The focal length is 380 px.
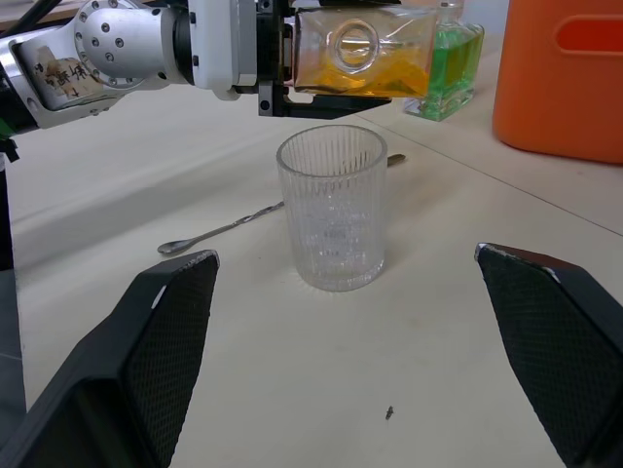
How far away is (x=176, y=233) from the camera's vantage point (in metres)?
0.327

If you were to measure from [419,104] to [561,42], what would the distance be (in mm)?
167

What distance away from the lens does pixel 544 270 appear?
0.075 meters

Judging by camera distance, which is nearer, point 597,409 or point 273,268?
point 597,409

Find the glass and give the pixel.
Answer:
(333, 206)

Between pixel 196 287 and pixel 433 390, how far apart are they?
0.547ft

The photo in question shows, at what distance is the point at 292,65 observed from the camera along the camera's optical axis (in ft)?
0.766

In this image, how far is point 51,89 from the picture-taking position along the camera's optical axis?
253 mm

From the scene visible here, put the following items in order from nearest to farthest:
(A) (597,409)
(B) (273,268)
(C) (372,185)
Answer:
(A) (597,409) < (C) (372,185) < (B) (273,268)

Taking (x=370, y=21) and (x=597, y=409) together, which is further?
(x=370, y=21)

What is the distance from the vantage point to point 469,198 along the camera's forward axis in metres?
0.334

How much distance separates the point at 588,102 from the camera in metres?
0.322

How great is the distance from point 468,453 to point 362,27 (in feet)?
0.758

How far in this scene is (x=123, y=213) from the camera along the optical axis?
0.357 metres

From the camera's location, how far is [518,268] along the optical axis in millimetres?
84

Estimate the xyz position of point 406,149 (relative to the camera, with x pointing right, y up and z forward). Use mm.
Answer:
(101, 86, 410)

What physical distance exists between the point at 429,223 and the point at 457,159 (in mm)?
111

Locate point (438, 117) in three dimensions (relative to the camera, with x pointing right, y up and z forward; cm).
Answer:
(14.9, 13.3, 45.0)

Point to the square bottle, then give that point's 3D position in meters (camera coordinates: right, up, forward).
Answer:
(362, 54), at (0.029, 0.104, 0.225)
